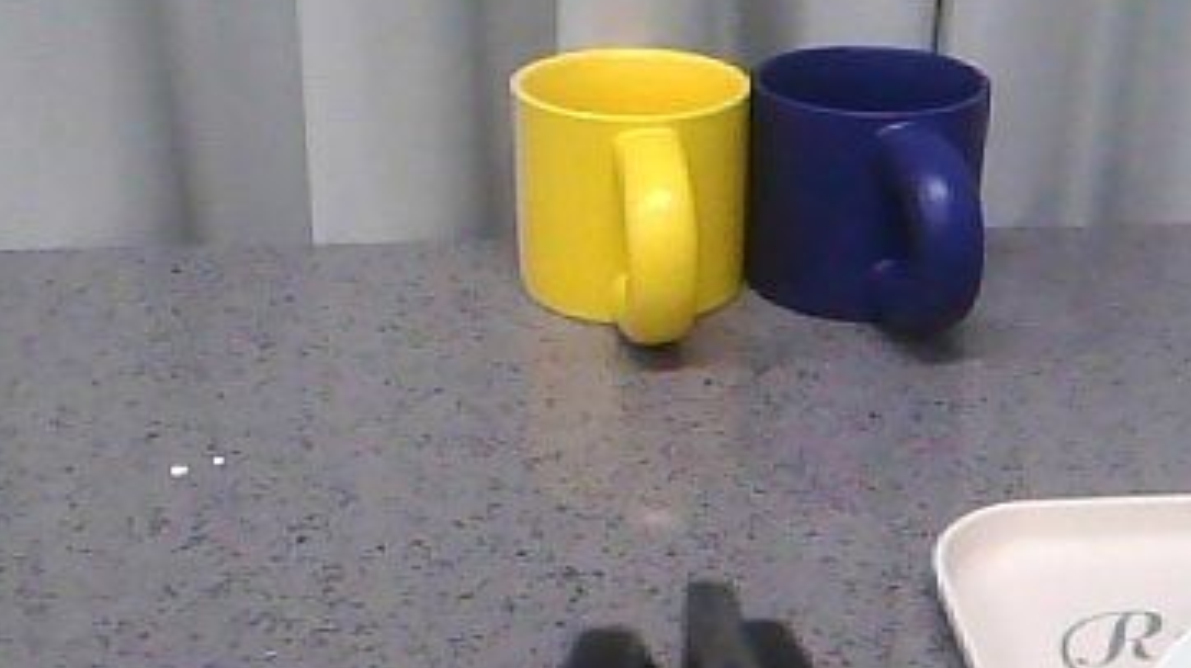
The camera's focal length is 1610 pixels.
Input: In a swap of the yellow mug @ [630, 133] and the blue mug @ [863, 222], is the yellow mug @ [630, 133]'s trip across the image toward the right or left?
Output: right
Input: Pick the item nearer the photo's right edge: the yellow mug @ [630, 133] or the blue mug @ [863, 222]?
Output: the blue mug
